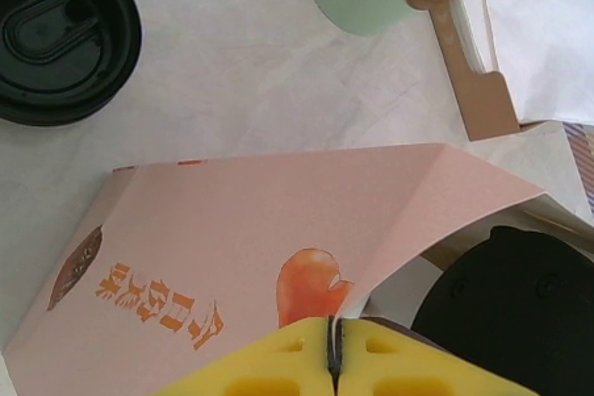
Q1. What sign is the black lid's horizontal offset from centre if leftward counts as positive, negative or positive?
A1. positive

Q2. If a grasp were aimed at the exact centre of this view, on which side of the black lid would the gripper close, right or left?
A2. right

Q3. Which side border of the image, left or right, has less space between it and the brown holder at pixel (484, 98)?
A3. right

